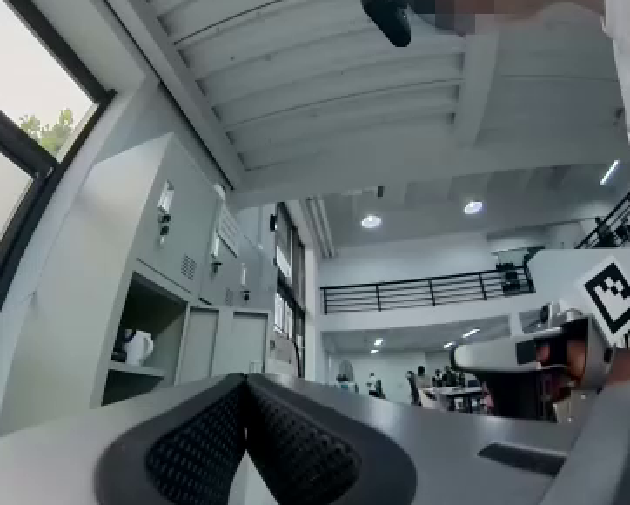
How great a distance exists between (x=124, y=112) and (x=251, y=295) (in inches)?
43.41

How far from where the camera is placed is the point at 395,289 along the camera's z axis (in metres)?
4.684

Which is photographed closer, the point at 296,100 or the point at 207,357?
the point at 207,357

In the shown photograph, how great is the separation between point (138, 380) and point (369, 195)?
406.5 cm

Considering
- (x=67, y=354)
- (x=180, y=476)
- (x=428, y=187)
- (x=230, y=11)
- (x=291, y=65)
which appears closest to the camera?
(x=180, y=476)

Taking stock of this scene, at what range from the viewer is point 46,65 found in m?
0.671

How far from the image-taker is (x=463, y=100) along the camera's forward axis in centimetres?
171.0

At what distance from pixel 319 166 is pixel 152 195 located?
1.773 meters

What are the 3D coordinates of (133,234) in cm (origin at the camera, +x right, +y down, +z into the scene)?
(-41.7, -4.3, 51.1)

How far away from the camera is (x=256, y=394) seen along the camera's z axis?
0.094 metres

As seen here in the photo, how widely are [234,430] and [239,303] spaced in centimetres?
102.9

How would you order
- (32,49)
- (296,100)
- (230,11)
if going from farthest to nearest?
(296,100), (230,11), (32,49)

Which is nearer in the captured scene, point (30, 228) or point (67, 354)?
point (67, 354)

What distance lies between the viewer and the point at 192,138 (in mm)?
1601

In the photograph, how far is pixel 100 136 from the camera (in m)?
0.858

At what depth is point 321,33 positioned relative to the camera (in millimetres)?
1319

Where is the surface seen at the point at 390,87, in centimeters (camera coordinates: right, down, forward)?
(58.6, -114.0, 172.8)

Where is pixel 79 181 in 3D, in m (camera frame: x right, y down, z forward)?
(-0.875, -0.278, 0.715)

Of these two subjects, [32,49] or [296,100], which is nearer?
[32,49]

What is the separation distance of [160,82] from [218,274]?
1315 millimetres

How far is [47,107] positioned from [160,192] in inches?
38.13

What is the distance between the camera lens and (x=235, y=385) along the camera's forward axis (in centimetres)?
9.3

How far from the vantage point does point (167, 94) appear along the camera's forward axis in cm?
132.7
